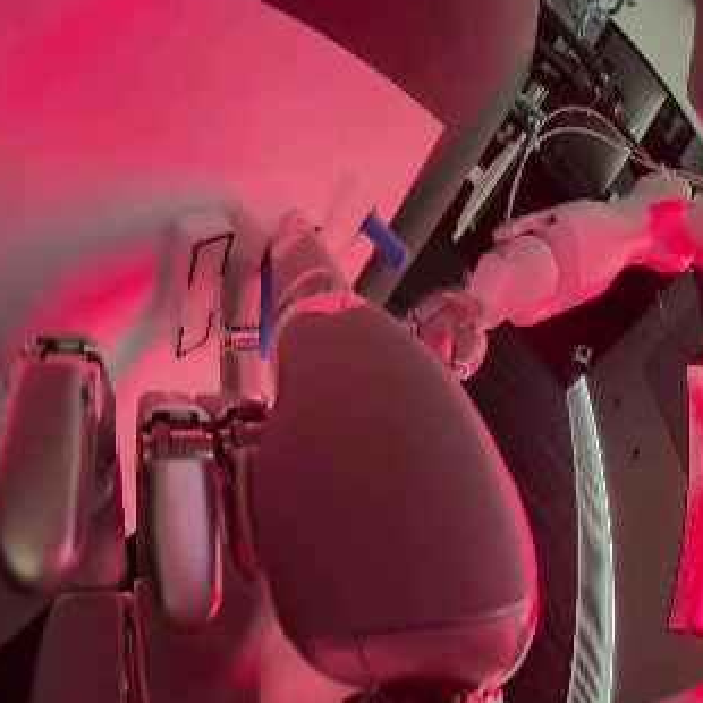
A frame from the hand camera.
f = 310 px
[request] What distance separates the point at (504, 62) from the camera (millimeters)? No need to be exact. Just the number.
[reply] 329
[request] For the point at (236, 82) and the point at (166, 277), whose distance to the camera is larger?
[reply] point at (166, 277)
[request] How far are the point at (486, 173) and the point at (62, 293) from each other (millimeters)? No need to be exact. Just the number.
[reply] 1718
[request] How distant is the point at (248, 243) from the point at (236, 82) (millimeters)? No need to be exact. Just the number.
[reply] 67
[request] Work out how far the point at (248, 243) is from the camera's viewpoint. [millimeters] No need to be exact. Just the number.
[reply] 138
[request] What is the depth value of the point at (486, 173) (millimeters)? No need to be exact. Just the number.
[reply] 1421
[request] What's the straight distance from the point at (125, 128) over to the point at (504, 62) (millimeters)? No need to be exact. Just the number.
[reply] 466
